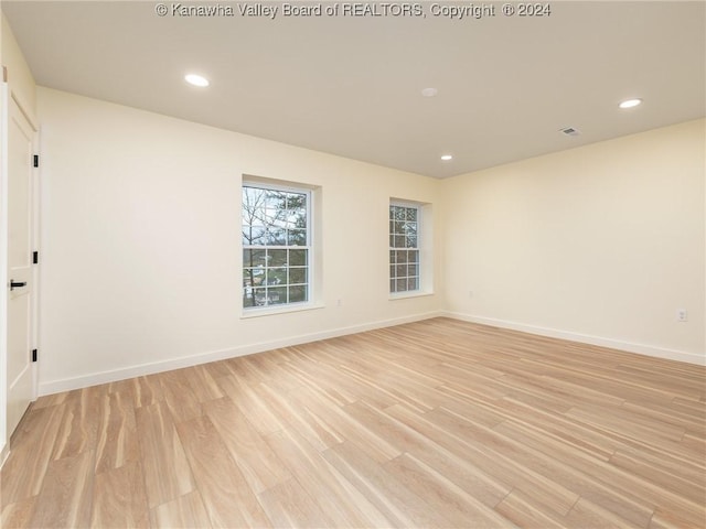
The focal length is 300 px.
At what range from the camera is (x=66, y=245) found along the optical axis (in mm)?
2559

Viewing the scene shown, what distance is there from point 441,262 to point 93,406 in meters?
5.11

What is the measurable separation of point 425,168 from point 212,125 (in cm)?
316

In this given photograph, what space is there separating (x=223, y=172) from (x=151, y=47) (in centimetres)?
138

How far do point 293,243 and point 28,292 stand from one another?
253 cm

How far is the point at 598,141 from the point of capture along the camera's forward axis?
3.77 m

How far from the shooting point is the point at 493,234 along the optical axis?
4934 mm

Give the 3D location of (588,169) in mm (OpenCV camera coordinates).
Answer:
(3019, -1223, 3902)

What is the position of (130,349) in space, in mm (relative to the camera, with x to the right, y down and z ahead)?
(-2064, 794, 2826)

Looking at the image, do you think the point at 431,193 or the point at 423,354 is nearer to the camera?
the point at 423,354

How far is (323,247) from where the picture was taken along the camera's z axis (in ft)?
13.6

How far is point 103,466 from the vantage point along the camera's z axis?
1631 millimetres

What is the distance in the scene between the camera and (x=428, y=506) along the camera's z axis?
4.52ft

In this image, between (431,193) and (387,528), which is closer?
(387,528)

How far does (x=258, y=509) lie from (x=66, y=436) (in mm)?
1477

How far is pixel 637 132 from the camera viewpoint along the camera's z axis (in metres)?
3.51

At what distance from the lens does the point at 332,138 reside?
3.63 metres

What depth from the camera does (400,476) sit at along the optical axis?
61.7 inches

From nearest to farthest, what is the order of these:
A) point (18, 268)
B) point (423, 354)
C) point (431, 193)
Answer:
point (18, 268), point (423, 354), point (431, 193)

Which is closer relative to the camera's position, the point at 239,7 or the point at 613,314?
the point at 239,7

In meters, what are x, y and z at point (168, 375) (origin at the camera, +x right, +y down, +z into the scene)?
(-1.76, 1.05, 2.89)

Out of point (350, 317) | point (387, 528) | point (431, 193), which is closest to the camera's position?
point (387, 528)

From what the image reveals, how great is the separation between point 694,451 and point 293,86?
11.9ft
